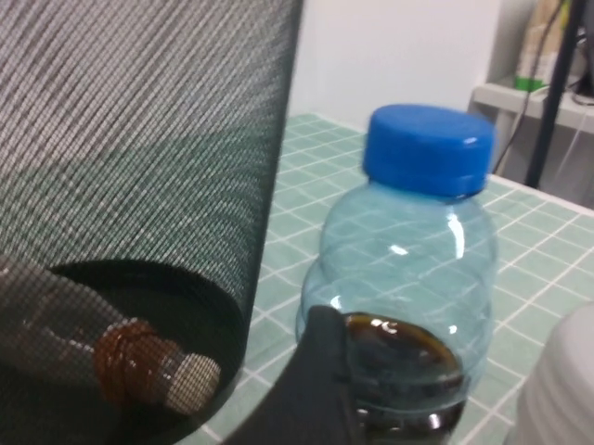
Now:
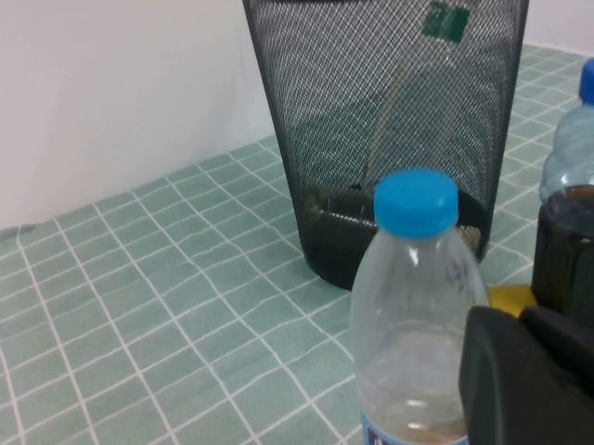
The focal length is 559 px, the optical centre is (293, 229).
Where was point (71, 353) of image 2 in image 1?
out of view
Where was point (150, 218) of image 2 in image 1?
out of view
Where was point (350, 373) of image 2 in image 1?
out of view
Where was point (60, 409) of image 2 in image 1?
out of view
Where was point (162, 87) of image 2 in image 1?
out of view
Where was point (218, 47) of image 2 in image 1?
out of view
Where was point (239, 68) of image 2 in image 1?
out of view
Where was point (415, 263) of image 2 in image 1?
out of view
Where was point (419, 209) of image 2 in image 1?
out of view
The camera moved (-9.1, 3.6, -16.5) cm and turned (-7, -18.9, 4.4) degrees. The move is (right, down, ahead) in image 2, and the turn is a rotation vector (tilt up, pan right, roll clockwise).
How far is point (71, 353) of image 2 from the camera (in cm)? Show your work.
Match in image 1: out of view, so can't triangulate
Depth ≈ 49.4 cm
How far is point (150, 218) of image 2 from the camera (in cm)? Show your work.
Match in image 1: out of view, so can't triangulate
Depth ≈ 65.7 cm
